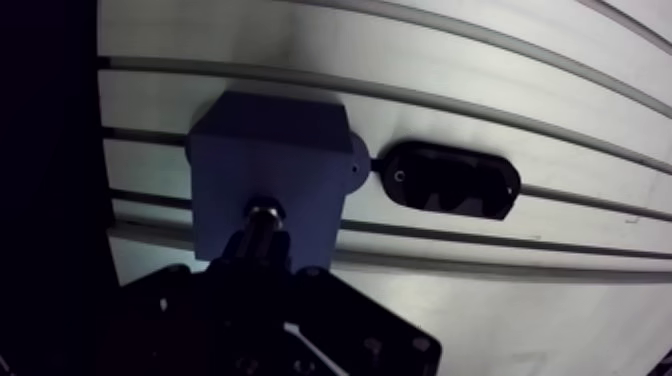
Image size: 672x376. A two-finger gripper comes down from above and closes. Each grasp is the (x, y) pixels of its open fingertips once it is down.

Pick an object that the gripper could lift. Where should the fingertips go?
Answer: [[450, 218], [460, 130]]

